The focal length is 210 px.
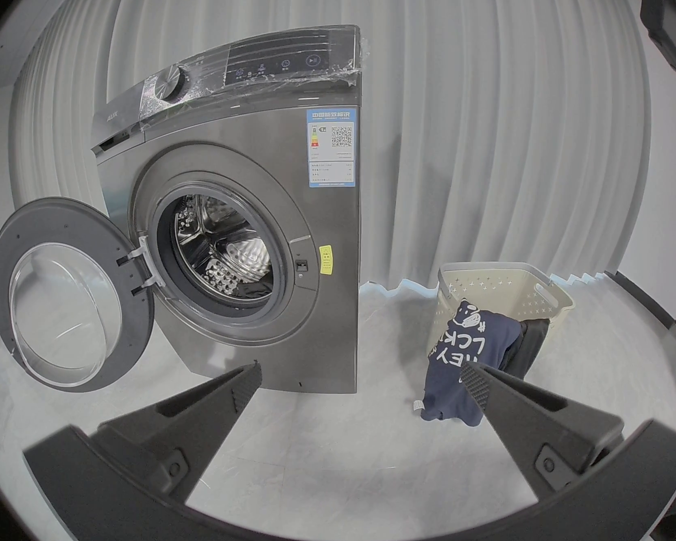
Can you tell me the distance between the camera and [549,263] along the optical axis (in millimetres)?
912

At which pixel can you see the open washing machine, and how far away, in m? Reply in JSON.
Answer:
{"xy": [244, 193], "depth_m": 0.317}

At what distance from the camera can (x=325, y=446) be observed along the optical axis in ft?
1.56

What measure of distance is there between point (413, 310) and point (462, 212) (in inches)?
19.95

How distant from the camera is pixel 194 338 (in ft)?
1.71

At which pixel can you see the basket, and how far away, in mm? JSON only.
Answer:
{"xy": [502, 289], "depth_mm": 608}

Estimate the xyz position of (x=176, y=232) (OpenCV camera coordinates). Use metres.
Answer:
(-0.399, -0.087, 0.447)

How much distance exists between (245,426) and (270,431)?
7.8 centimetres

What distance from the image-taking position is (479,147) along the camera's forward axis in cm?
68.3

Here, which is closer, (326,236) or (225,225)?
(326,236)

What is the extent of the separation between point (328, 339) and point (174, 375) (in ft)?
2.18

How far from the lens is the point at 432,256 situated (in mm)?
945

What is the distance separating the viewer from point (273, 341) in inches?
19.06

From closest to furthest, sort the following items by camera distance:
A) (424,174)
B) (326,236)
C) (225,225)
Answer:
(326,236), (225,225), (424,174)

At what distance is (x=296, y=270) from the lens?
37.8 cm

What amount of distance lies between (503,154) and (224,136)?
39.32 inches

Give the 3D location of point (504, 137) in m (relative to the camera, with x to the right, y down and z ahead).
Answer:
(0.678, -0.548, 0.615)

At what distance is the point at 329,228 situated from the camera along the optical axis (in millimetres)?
326
